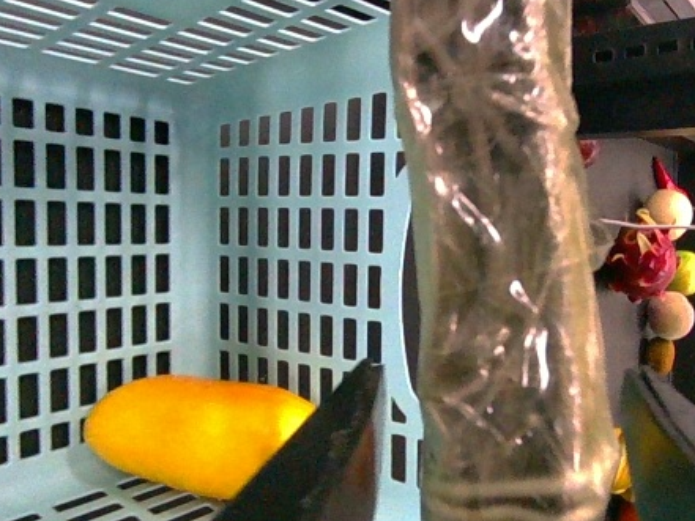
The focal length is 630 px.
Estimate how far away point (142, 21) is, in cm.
24.9
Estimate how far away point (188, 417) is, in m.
0.305
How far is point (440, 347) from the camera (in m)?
0.083
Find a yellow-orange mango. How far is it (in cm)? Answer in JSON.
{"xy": [199, 432], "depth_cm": 30.0}
